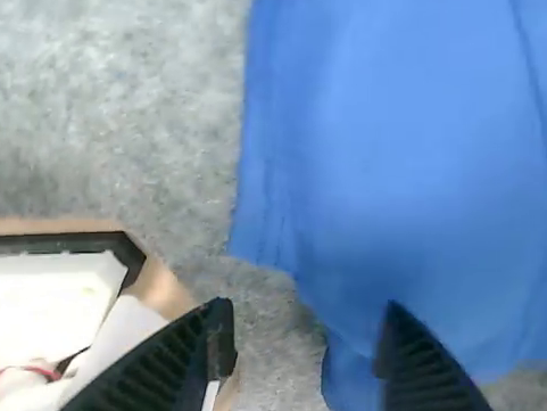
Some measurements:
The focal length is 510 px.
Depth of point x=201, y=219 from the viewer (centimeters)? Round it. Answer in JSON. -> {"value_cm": 17}
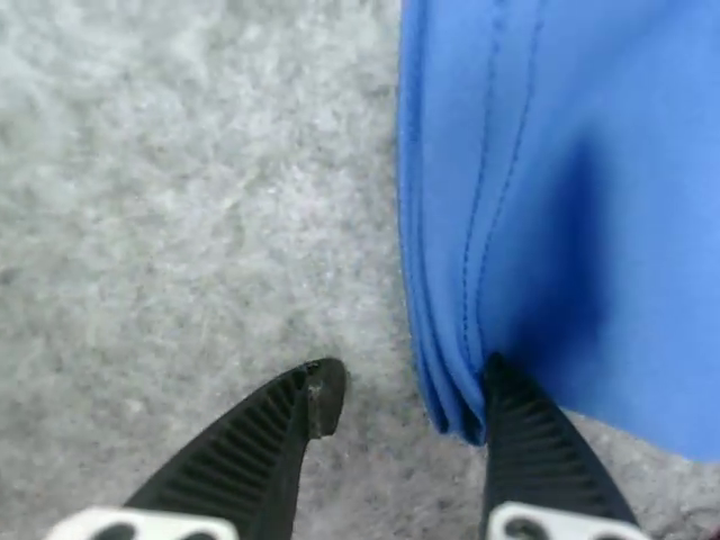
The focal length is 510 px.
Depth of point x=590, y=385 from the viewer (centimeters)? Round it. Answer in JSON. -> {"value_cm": 12}
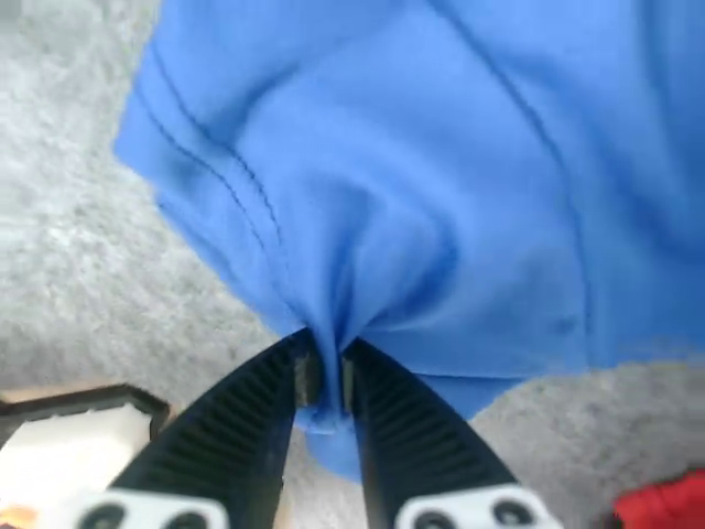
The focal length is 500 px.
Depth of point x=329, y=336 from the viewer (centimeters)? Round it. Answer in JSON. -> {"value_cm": 13}
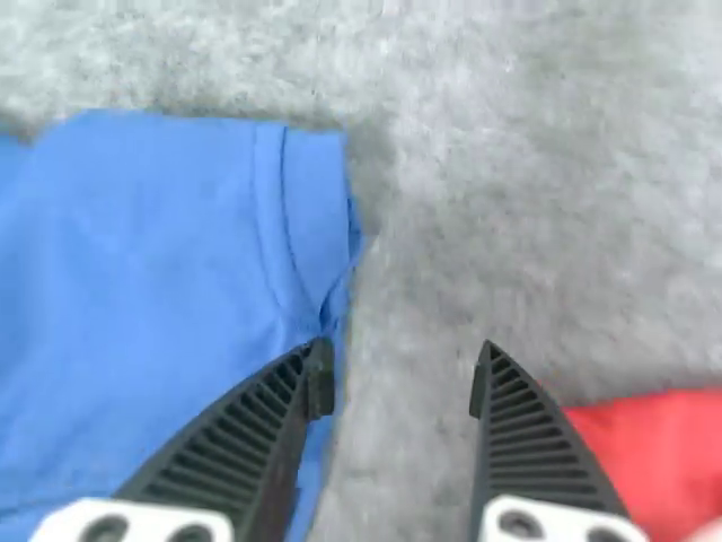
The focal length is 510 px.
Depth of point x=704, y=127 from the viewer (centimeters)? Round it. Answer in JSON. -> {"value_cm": 20}
